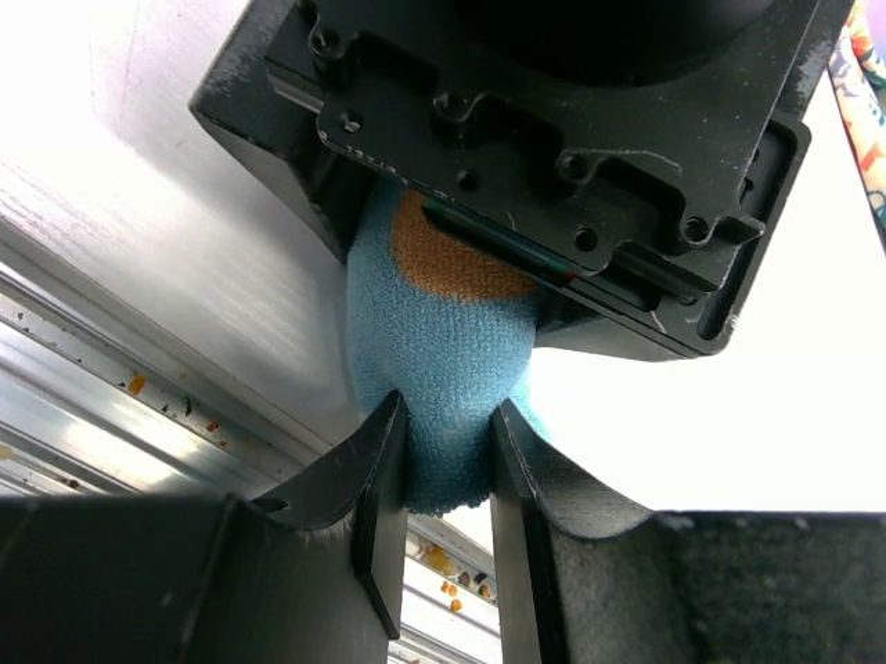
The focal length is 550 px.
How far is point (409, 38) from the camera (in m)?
0.081
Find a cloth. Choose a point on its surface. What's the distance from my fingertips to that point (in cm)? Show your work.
Where the fingertips would meet: at (449, 406), depth ≈ 14.9 cm
Cloth: at (440, 314), depth ≈ 12.7 cm
Ahead = object depth - fingertip depth = 12.7 - 14.9 = -2.2 cm
Right of the fingertips ≈ -0.2 cm
Down from the fingertips ≈ -2.4 cm
Total distance = √(ahead² + right² + down²) = √((-2.2)² + (-0.2)² + (-2.4)²) = 3.3 cm
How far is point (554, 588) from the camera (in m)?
0.056
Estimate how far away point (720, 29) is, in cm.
7.3
